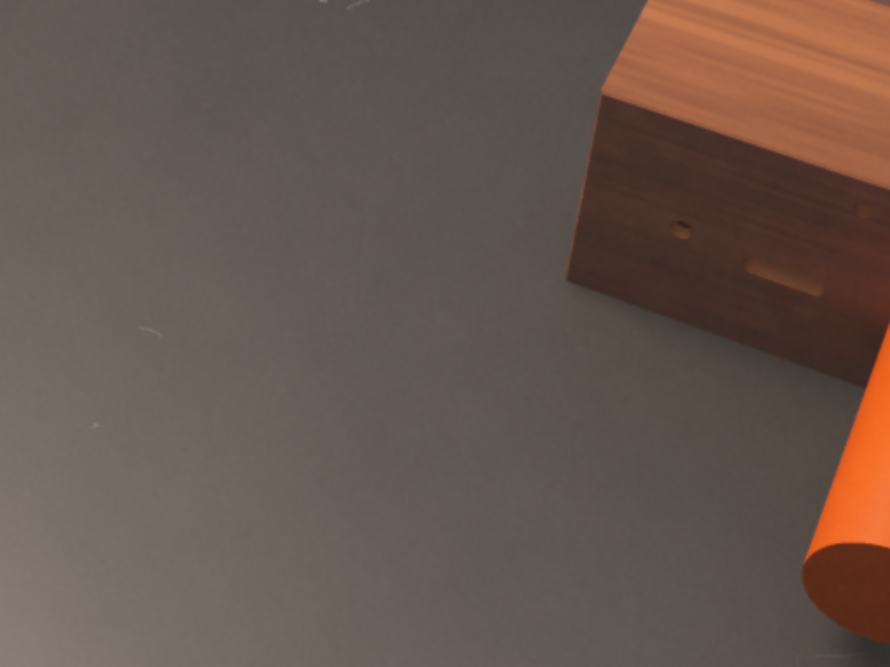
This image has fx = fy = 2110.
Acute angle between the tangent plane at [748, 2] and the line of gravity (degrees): 90 deg
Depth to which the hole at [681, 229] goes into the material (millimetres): 3 mm
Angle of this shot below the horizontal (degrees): 51 deg
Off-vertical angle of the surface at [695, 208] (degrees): 0 deg
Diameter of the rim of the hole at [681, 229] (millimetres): 5 mm
